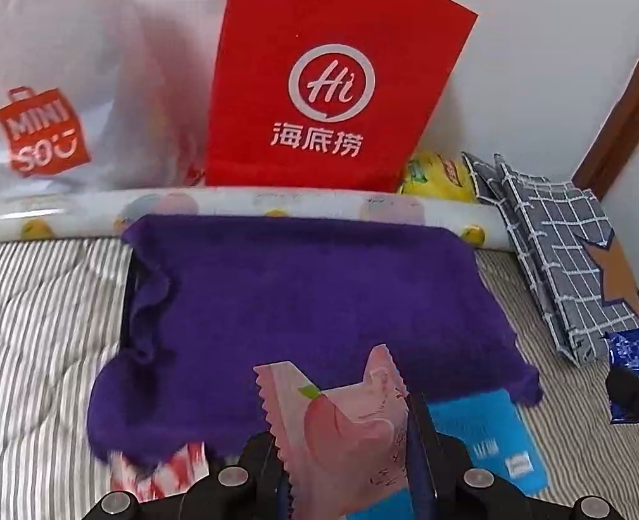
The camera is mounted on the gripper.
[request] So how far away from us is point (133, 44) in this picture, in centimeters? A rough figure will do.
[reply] About 28 cm
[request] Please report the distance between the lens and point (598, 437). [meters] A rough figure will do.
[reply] About 0.31 m
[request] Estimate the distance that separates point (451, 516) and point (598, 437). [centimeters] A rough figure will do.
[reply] About 39 cm
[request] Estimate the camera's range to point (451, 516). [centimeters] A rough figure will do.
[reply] About 6 cm
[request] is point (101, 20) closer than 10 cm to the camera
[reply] Nope
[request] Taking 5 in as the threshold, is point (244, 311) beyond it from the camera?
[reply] Yep
